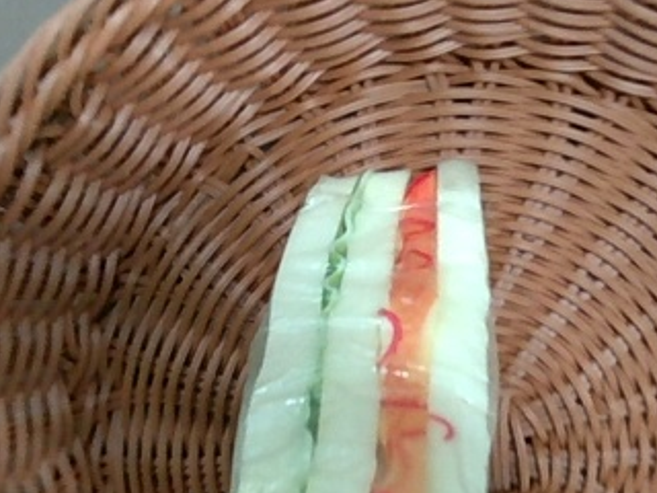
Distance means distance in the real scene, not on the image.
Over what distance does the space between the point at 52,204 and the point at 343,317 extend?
8.7 centimetres

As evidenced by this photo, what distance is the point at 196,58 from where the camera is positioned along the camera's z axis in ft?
0.687

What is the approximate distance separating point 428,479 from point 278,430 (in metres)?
0.031

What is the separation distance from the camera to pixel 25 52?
7.66 inches

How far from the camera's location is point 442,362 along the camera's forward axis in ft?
0.540

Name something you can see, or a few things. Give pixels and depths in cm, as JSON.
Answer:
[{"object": "sandwich", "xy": [368, 491], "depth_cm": 14.2}]

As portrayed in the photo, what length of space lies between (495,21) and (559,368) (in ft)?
0.329

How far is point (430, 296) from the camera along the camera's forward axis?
0.177 meters

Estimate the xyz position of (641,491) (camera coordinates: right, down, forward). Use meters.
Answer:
(0.093, 0.073, 0.225)

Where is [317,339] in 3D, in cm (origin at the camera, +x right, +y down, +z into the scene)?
(-0.2, 2.0, 17.2)

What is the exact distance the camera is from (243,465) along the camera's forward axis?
15.2cm

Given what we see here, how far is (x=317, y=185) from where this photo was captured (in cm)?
22.3

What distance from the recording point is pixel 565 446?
0.755 feet

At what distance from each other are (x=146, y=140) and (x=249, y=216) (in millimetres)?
36

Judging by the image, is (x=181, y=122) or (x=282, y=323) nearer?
(x=282, y=323)

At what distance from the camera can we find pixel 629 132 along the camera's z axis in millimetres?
225

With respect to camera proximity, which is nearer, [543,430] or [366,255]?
[366,255]

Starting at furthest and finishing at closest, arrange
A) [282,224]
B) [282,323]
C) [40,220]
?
[282,224]
[40,220]
[282,323]
